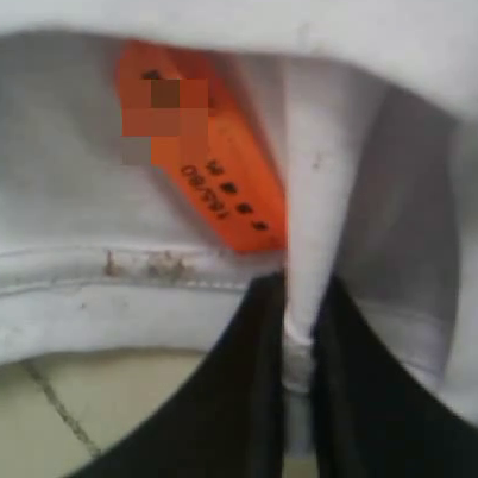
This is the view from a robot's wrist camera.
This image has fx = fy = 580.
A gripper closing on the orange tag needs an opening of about 2 centimeters.
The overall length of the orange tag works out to 5 centimeters.
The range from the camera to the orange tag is 10 centimeters.
